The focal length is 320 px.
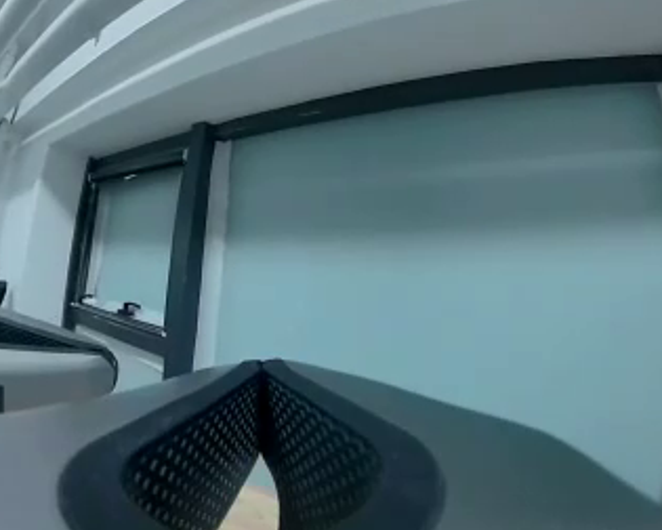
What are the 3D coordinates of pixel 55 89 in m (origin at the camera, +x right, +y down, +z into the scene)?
(-1.339, -0.830, 1.033)

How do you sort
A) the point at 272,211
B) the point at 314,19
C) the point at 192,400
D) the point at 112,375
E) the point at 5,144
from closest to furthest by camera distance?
the point at 192,400 → the point at 112,375 → the point at 314,19 → the point at 272,211 → the point at 5,144

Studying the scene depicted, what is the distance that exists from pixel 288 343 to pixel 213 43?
102.2cm

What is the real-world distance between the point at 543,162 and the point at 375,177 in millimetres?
487

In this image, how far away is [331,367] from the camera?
985 mm

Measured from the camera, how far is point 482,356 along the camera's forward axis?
83.5 centimetres

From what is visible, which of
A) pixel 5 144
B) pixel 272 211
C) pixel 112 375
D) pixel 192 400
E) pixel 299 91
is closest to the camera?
pixel 192 400

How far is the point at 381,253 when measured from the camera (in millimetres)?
949

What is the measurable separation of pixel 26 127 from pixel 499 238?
101.63 inches

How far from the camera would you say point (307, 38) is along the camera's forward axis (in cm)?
68.3

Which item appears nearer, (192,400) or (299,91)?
(192,400)

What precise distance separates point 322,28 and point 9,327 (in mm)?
852

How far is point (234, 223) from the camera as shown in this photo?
116.1 cm

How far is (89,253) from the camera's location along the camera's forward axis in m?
1.481

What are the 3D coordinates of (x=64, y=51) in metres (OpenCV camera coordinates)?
(-1.017, -0.804, 0.773)

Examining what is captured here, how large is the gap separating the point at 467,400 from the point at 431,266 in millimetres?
377

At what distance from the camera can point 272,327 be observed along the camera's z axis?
1070 mm

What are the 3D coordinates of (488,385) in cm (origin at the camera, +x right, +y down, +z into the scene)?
(42.1, 32.6, 82.3)

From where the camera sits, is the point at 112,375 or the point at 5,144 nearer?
the point at 112,375

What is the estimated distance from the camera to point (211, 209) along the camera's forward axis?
1.179m

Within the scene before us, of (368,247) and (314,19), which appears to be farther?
(368,247)

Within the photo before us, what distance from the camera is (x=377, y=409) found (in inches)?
3.40

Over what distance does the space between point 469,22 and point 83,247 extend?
78.43 inches
